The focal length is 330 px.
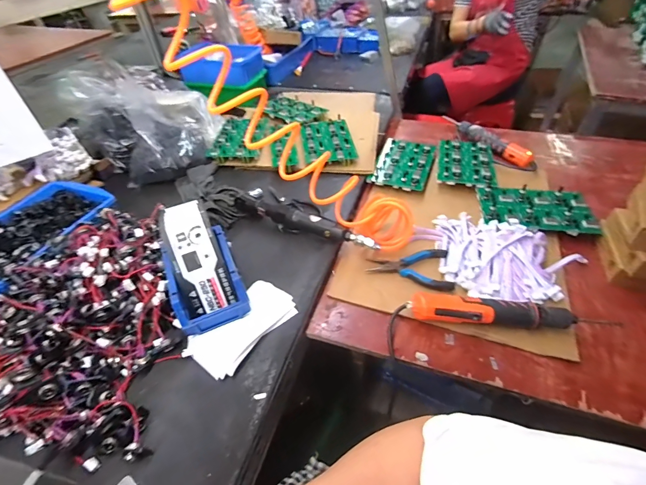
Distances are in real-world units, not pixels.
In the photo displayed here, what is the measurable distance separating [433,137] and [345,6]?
155.2cm

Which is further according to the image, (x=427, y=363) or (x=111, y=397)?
(x=427, y=363)

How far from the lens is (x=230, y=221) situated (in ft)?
2.21

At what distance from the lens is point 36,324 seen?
0.45m

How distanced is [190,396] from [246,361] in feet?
0.27

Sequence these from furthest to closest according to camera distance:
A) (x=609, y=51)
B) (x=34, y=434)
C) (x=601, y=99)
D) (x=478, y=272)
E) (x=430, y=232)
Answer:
(x=609, y=51), (x=601, y=99), (x=430, y=232), (x=478, y=272), (x=34, y=434)

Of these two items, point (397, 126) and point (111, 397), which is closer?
point (111, 397)

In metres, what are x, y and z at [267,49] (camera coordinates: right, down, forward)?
(-0.211, -0.729, 1.234)

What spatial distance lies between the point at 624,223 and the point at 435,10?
225.3cm

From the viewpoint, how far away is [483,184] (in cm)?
73.6

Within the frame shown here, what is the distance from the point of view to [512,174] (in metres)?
0.79

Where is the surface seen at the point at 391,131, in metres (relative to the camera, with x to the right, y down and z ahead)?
(0.216, -0.350, 1.025)

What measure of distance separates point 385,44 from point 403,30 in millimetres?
684

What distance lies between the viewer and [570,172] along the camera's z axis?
0.83m

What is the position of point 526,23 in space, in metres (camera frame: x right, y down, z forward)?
(1.087, -1.169, 1.745)

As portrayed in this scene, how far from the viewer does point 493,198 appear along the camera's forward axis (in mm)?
711

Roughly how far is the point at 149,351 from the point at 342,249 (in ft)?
1.20

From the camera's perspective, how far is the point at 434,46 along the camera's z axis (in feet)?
8.00

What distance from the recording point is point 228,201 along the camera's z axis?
26.63 inches

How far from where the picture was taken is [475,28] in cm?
165.5

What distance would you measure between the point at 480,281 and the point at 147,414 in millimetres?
536

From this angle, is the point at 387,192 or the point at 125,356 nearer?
the point at 125,356

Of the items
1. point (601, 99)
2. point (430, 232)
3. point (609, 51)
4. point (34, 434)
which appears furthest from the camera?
point (609, 51)
